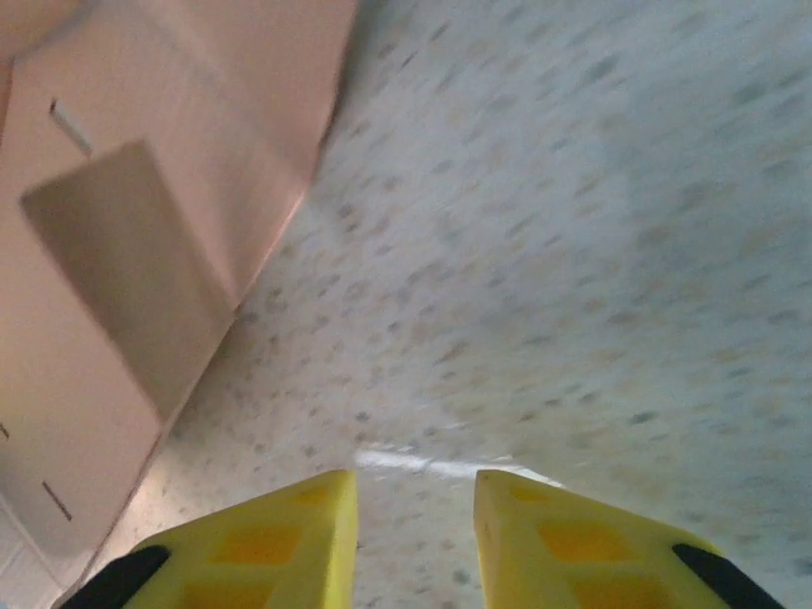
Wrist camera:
Along the gripper's forward direction, how far do the fingertips have left to the box at (161,133)?
0.062 m.
right of the claw: the box at (161,133)? (Y/N)
N.
Would you say the end effector should go up or down, in its camera view, to point directly at the box at (161,133)?
Up.
